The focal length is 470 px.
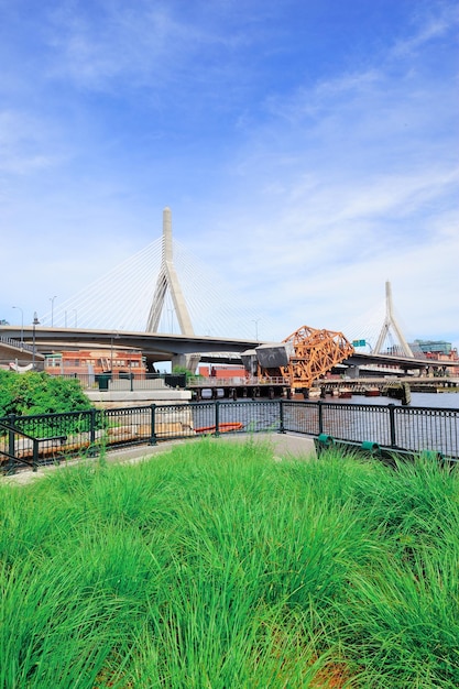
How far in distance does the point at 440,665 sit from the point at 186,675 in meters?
1.36

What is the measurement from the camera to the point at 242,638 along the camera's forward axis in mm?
2350

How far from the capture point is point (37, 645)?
242 centimetres

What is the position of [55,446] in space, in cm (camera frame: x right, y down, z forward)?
(-477, 279, 1277)

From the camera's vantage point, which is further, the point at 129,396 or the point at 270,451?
the point at 129,396

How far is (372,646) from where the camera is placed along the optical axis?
2668 mm

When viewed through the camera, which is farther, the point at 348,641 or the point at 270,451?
the point at 270,451

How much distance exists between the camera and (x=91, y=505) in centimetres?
474

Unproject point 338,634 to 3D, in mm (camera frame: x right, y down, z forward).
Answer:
(651, 1734, 2781)

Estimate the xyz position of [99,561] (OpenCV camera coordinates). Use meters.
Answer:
(-0.88, 1.47, 3.14)

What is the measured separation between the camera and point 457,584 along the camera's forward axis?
2857 millimetres

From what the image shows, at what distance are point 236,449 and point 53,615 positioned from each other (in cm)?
592

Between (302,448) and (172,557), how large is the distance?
9.64 m

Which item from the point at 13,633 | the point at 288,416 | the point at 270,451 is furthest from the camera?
the point at 288,416

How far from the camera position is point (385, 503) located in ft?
15.6

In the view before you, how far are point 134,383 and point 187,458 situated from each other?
26.0 meters

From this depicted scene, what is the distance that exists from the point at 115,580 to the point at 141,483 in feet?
7.65

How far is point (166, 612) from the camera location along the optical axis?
2762mm

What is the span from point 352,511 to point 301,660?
96.5 inches

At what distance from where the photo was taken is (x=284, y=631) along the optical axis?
2654 millimetres

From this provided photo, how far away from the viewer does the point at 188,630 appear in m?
2.42

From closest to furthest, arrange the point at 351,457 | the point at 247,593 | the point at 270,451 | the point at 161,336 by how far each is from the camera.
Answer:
the point at 247,593, the point at 351,457, the point at 270,451, the point at 161,336

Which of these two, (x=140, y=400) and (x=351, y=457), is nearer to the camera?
(x=351, y=457)
